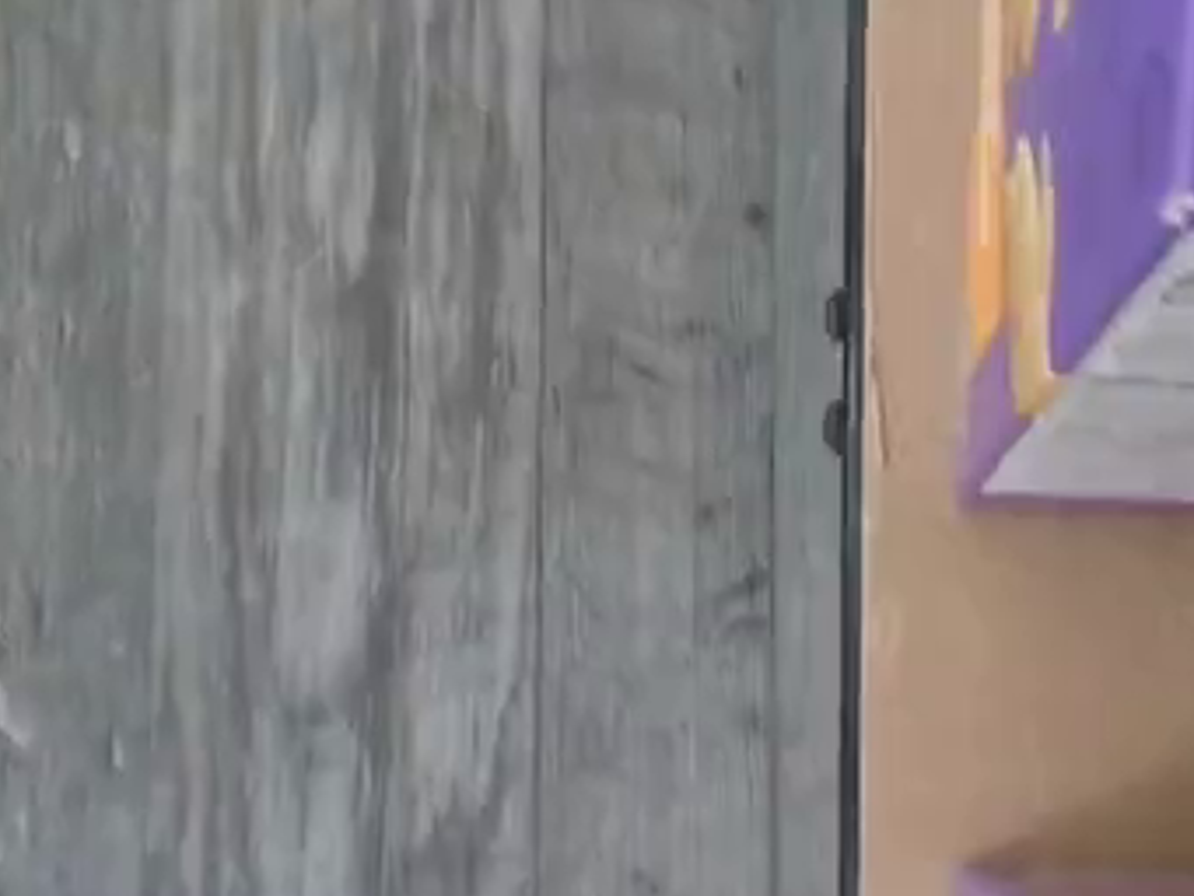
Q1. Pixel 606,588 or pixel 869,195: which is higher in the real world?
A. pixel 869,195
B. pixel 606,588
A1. A

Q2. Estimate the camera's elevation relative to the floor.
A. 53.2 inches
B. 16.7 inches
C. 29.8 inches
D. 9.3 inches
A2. B

